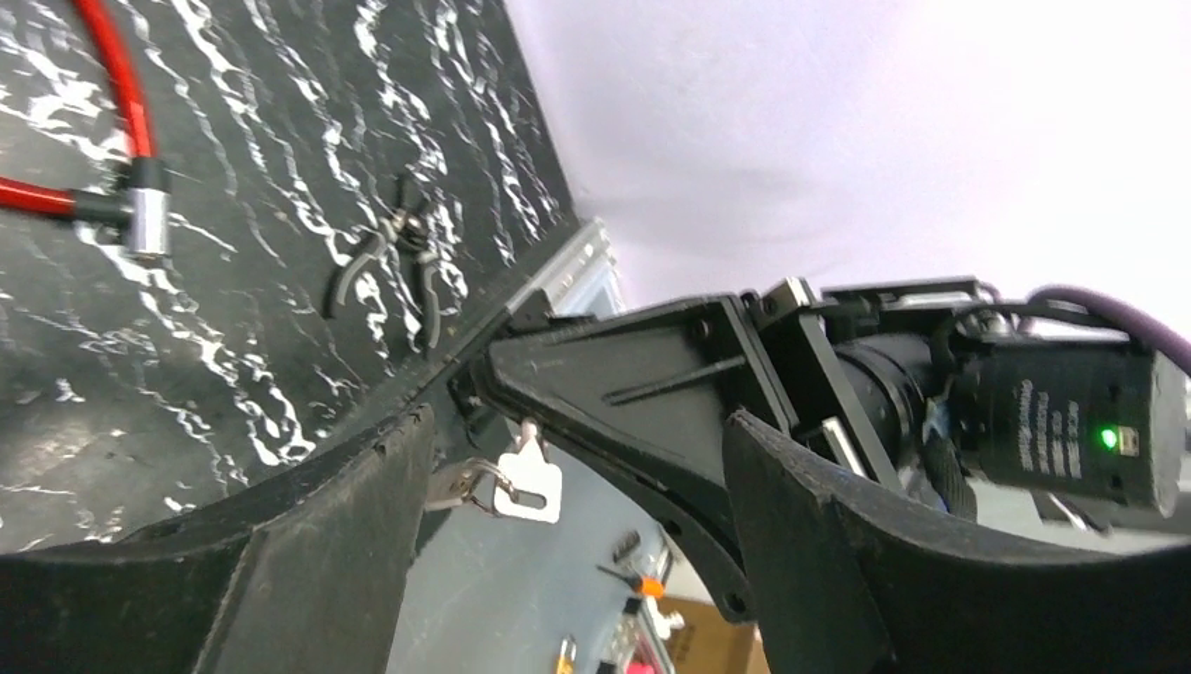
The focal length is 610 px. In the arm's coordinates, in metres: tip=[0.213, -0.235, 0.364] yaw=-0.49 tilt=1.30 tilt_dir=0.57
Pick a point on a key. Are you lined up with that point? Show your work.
Key: pixel (535, 476)
Going straight down, the gripper lands at: (2, 413)
Offset right in the picture: about 0.009 m
Offset up in the picture: about -0.017 m
Picture right, in the arm's axes = (cos(yaw), sin(yaw)) = (cos(-0.49), sin(-0.49)) = (0.882, -0.471)
Picture up, in the arm's axes = (-sin(yaw), cos(yaw)) = (0.471, 0.882)
Move = offset right * picture right + offset up * picture up = 0.009 * (0.882, -0.471) + (-0.017) * (0.471, 0.882) = (0.000, -0.019) m
Target = tip + move = (0.213, -0.235) + (0.000, -0.019) = (0.213, -0.254) m
Length of the move = sqrt(0.000^2 + (-0.019)^2) = 0.019 m
Lined up (within 0.02 m)? 0.019 < 0.02, so yes
